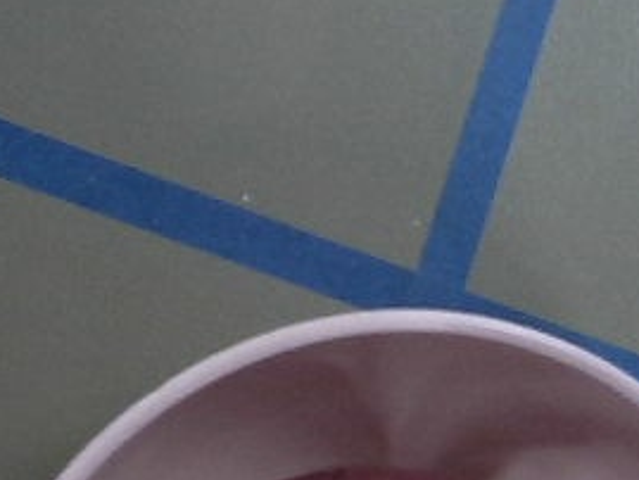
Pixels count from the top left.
How far away from the viewer does the bowl at (419, 405) sit? Round it.
Answer: 19 cm
Determine the distance from the surface at (43, 445) to the surface at (416, 459). Round it.
Answer: 7 cm
If I'm looking through this camera, how far away is the surface at (587, 91)? Round it.
Answer: 22 cm
Of the two, the surface at (108, 462) and the surface at (43, 445), which one is farther back?
Answer: the surface at (43, 445)
Roughly how far is the bowl at (419, 405) from the surface at (587, 91) in the actual scene? Round it.
Answer: 7 cm
distance from camera to the surface at (416, 459)? Round it.
Answer: 19 cm
What's the range from the camera to the surface at (554, 200)? Round it.
Answer: 21 cm
